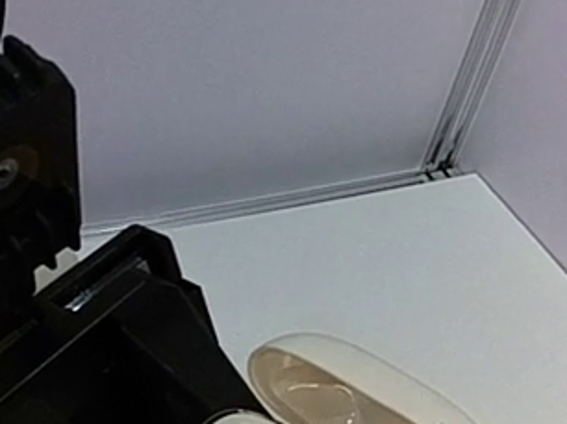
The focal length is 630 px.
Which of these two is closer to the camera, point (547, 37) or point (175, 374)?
point (175, 374)

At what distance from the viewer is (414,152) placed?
2.920 ft

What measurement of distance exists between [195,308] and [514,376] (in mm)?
522

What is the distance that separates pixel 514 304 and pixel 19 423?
63.1 cm

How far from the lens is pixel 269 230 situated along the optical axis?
0.698m

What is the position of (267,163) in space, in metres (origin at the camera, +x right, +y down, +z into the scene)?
(-0.019, -0.059, 0.776)

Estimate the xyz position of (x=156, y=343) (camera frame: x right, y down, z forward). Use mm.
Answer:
(-32, 33, 155)

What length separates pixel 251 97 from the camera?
691 millimetres

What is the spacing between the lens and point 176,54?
0.611 meters

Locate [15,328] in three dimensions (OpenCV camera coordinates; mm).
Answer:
(-71, 32, 157)

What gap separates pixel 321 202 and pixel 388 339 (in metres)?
0.247

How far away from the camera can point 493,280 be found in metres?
0.699

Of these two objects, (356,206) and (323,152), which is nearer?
(356,206)

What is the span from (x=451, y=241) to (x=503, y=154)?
0.524 feet

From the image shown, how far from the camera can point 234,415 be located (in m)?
0.122

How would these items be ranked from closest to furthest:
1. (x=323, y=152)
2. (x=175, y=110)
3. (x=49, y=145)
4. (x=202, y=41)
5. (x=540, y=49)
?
1. (x=49, y=145)
2. (x=202, y=41)
3. (x=175, y=110)
4. (x=540, y=49)
5. (x=323, y=152)

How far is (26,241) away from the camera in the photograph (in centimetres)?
12.3

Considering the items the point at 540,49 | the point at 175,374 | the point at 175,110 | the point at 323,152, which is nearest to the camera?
the point at 175,374

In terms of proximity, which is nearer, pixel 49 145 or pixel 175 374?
pixel 49 145

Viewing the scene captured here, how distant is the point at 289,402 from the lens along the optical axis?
0.421 ft

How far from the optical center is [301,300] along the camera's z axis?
633 mm

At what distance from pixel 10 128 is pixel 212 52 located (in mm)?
546

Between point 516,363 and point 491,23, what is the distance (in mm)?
425
